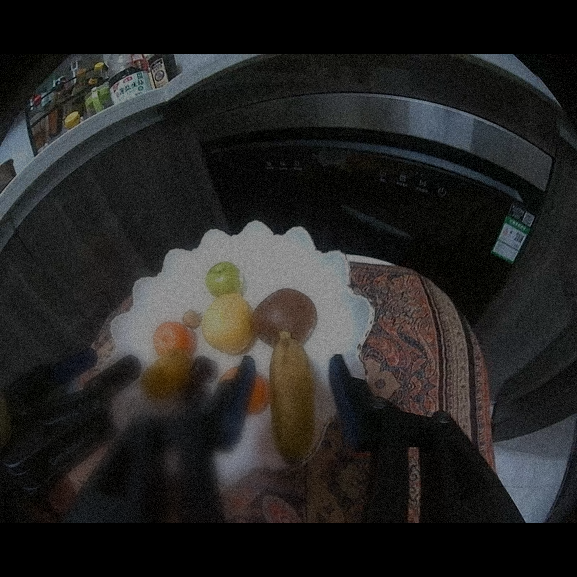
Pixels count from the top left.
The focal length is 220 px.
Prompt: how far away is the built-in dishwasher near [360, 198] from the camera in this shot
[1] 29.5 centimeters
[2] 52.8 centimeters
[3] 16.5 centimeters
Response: 1

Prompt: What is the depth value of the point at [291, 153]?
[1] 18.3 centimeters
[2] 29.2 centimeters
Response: 2

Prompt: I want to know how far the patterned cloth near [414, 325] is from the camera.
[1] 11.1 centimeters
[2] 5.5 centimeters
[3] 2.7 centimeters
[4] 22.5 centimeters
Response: 4

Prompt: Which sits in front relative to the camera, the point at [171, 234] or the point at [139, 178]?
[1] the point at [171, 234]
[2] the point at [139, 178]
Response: 2

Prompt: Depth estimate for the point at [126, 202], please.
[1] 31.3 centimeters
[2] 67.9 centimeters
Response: 1

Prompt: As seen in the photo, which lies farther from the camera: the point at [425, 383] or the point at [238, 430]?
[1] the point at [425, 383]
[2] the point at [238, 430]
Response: 1

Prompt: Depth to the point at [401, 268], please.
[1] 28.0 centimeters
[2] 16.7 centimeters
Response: 1

